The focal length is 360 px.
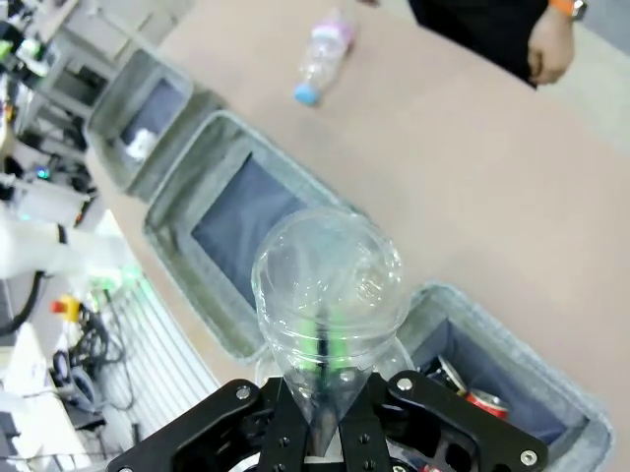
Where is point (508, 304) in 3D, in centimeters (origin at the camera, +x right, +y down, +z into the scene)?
(22.1, 6.8, 36.2)

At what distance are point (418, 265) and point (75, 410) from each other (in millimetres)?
976

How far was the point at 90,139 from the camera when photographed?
2.038 ft

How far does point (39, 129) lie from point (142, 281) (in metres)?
1.800

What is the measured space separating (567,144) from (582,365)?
26.7 centimetres

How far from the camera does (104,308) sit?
2.579 feet

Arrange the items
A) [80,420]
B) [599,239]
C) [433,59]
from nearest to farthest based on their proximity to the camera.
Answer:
[599,239], [433,59], [80,420]

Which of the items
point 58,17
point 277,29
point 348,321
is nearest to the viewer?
point 348,321

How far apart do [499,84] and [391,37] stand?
181 millimetres

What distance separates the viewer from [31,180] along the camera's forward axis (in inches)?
74.70

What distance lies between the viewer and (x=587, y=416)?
25.5 cm

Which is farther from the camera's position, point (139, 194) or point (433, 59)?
point (139, 194)

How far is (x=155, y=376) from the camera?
722 millimetres

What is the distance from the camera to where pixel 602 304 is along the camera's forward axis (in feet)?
1.028

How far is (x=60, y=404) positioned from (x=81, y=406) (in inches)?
2.67

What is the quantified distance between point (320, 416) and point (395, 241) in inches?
13.75

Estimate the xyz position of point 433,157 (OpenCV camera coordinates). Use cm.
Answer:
(15.2, -10.9, 42.6)

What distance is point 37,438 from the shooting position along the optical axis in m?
0.672

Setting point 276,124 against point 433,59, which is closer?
point 433,59

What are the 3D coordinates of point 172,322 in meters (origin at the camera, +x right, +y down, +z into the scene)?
(-0.301, 0.167, 0.723)

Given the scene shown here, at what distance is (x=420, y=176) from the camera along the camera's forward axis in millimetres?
429

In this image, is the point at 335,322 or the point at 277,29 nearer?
the point at 335,322

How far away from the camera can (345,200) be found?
463 mm
